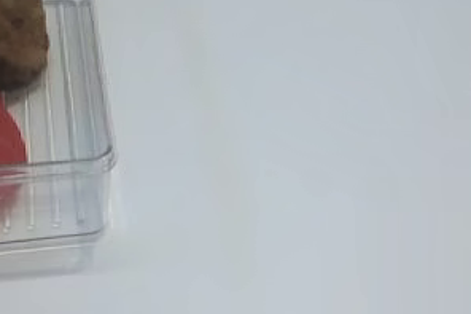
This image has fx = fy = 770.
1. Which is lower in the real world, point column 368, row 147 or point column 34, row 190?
Point column 368, row 147.
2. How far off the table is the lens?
10.5 inches.
